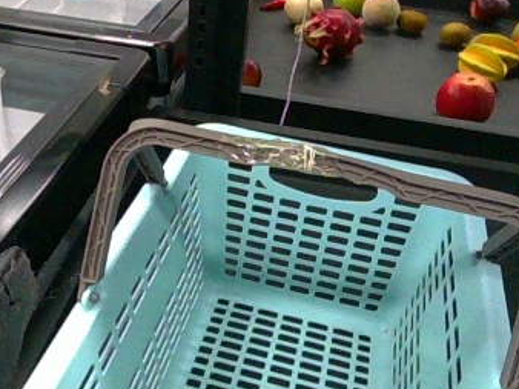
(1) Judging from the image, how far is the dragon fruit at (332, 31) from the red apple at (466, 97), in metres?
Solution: approx 0.300 m
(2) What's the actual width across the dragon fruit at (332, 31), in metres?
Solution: About 0.105 m.
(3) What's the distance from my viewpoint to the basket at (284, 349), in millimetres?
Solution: Roughly 643 mm from the viewpoint.
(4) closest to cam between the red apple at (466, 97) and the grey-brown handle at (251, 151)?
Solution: That would be the grey-brown handle.
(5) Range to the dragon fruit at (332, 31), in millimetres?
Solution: 1223 mm from the camera.
